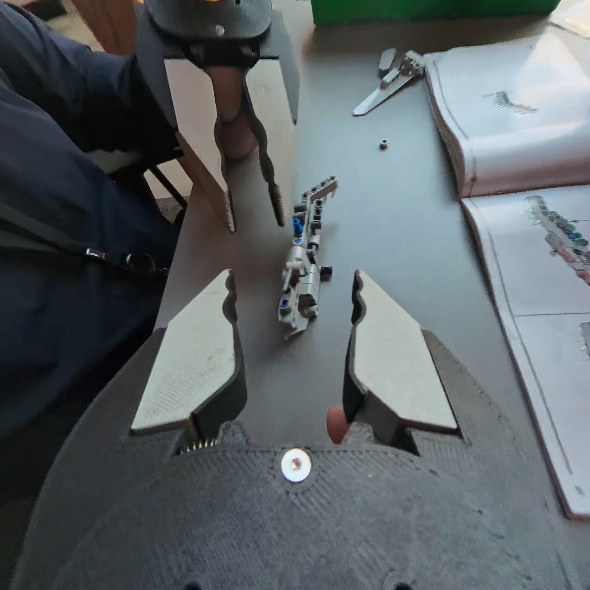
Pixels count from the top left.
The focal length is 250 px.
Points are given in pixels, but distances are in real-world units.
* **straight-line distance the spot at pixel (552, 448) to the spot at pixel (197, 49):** 29.5 centimetres
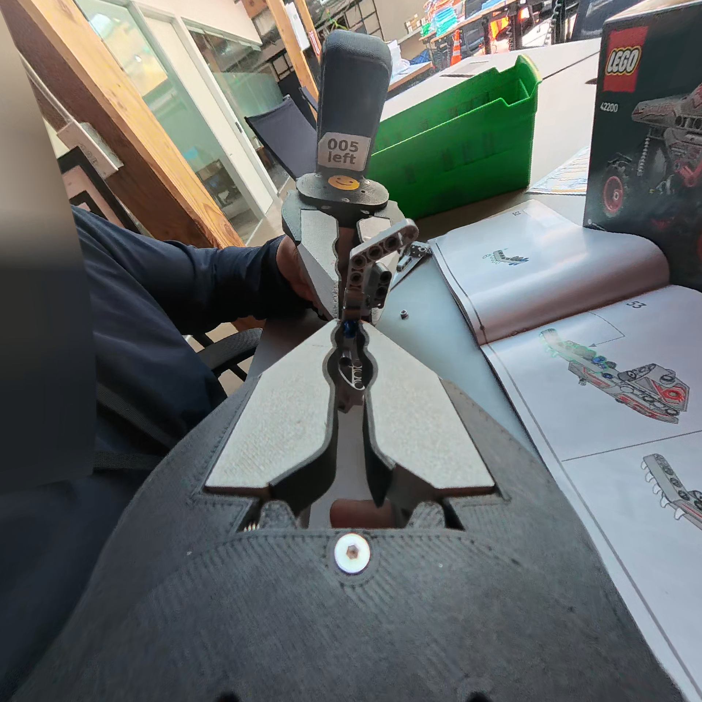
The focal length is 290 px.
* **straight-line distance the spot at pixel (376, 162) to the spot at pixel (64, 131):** 84.4 centimetres
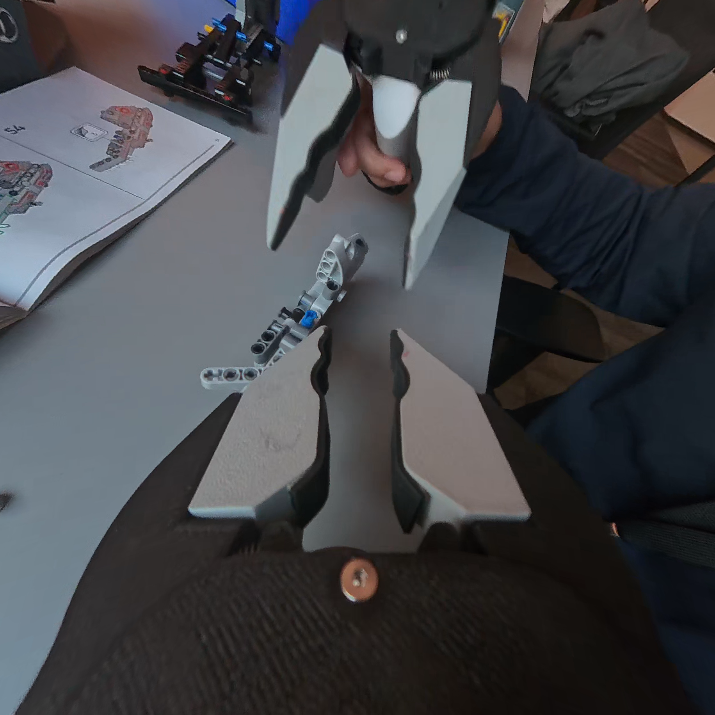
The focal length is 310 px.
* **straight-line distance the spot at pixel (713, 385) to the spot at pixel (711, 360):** 1.8 centimetres
